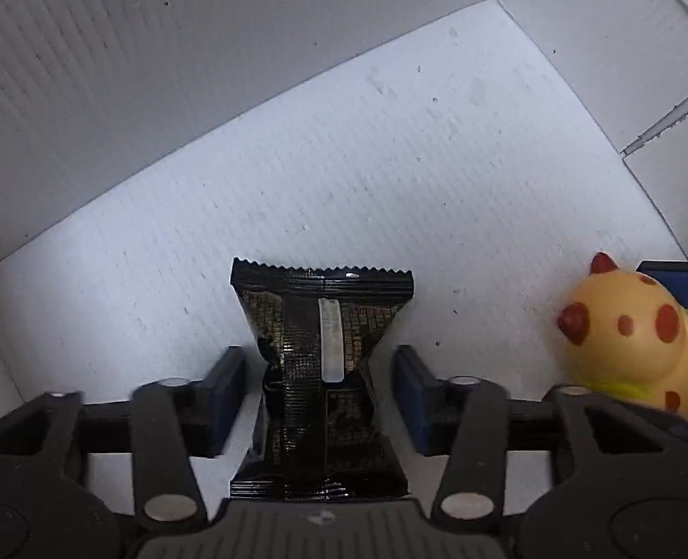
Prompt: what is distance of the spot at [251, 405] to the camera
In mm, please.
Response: 165 mm

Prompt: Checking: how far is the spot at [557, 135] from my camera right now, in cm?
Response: 20.2 cm

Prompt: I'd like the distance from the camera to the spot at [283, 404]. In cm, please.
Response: 13.7 cm

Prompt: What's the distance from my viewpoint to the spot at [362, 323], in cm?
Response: 14.6 cm

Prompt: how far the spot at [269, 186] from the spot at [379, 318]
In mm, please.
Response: 68 mm

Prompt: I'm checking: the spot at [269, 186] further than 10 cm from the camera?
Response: yes

